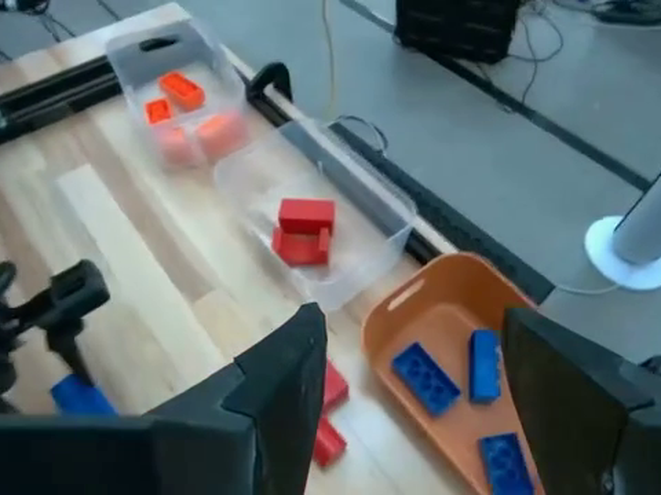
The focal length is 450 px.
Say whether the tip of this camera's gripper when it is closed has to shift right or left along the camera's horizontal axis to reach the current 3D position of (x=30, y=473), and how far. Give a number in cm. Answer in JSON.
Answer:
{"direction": "left", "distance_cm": 4.4}

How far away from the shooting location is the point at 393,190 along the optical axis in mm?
481

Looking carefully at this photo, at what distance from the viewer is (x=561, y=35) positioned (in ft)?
7.233

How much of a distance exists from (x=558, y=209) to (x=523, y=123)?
0.477 m

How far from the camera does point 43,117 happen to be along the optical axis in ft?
2.131

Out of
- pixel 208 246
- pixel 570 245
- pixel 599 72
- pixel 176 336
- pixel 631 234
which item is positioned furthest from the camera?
pixel 599 72

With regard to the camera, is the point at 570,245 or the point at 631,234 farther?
the point at 570,245

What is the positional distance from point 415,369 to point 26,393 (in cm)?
37.0

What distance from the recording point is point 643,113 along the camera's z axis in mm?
1838

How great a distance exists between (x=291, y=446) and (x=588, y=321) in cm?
147.6

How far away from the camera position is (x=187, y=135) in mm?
568

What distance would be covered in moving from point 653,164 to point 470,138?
0.730m

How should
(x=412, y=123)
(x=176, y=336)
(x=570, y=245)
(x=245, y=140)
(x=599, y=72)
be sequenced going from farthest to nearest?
1. (x=599, y=72)
2. (x=412, y=123)
3. (x=570, y=245)
4. (x=245, y=140)
5. (x=176, y=336)

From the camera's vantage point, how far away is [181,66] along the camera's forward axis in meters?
0.692

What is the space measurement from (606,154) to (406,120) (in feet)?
2.687

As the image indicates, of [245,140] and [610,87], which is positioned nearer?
[245,140]

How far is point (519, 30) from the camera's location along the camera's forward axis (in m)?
2.240

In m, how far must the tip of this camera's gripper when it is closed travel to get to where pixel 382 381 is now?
0.304

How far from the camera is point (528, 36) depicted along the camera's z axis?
220.5 cm

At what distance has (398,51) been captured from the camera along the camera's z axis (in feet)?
7.057

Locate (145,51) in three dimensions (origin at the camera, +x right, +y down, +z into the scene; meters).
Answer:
(-0.261, -0.278, 0.653)

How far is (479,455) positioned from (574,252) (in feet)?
4.228

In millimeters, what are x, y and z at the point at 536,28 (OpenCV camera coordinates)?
(1081, -1153, 2253)

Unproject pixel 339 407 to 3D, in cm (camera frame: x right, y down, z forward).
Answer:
(0.9, 15.2, 42.0)

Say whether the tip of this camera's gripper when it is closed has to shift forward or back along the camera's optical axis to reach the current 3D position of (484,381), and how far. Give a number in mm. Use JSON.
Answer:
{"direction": "forward", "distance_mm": 286}

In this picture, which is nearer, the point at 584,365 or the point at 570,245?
the point at 584,365

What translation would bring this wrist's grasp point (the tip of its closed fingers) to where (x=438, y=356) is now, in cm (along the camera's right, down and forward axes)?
(8.9, 9.0, 32.9)
